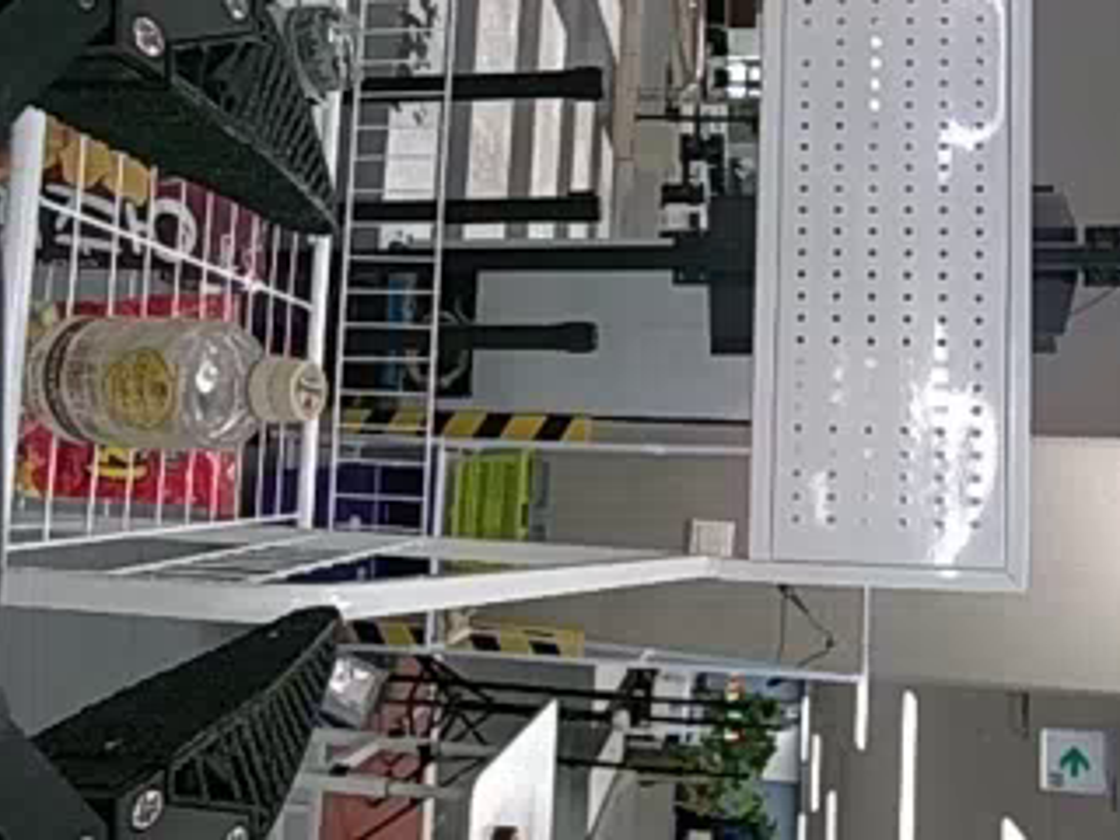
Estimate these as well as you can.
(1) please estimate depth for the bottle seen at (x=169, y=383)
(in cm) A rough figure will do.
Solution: 33 cm
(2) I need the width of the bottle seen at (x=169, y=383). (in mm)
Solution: 60 mm
